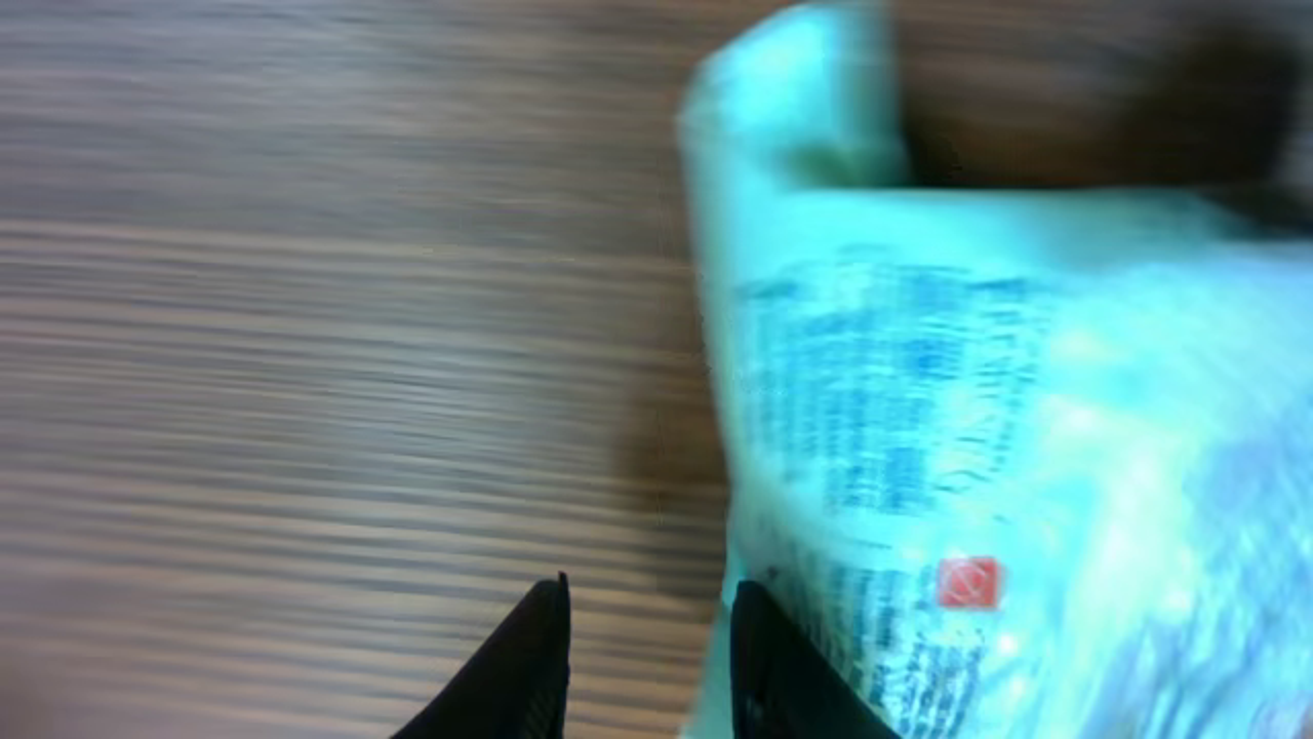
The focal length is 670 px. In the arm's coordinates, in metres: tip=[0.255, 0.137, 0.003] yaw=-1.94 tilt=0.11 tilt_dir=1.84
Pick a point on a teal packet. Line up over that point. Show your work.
Teal packet: at (1010, 360)
Going straight down, the gripper lands at: (658, 529)
Offset right in the picture ≈ 0.041 m
Offset up in the picture ≈ 0.042 m
Picture right, in the arm's axes = (cos(yaw), sin(yaw)) = (cos(-1.94), sin(-1.94)) = (-0.361, -0.933)
Picture up, in the arm's axes = (-sin(yaw), cos(yaw)) = (0.933, -0.361)
Move = offset right × picture right + offset up × picture up = 0.041 × (-0.361, -0.933) + 0.042 × (0.933, -0.361) = (0.024, -0.053) m
New position = tip + move = (0.255, 0.137) + (0.024, -0.053) = (0.279, 0.084) m
Length of the move = √(0.024² + (-0.053)²) = 0.058 m
Lined up to begin with (within 0.02 m)? 0.058 ≥ 0.02, so no
